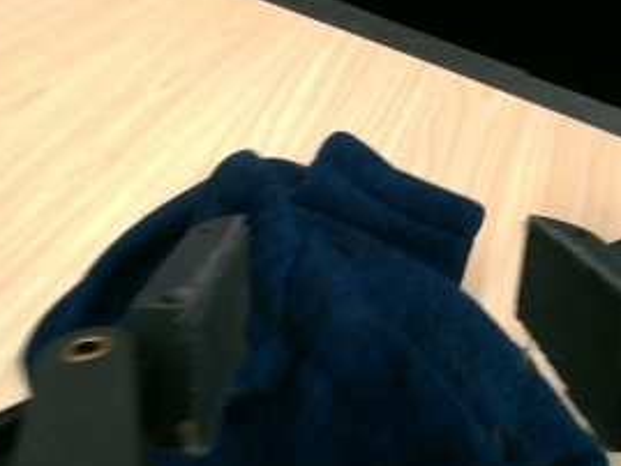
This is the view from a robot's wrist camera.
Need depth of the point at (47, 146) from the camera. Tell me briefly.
Somewhere near 11.1 inches.

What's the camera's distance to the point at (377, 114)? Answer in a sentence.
It's about 13.1 inches away.

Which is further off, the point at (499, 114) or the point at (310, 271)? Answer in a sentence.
My answer is the point at (499, 114).

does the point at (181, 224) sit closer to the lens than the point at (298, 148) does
Yes.

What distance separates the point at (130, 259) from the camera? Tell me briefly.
Roughly 7.1 inches.

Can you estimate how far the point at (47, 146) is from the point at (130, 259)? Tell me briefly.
Best guess: 5.5 inches.

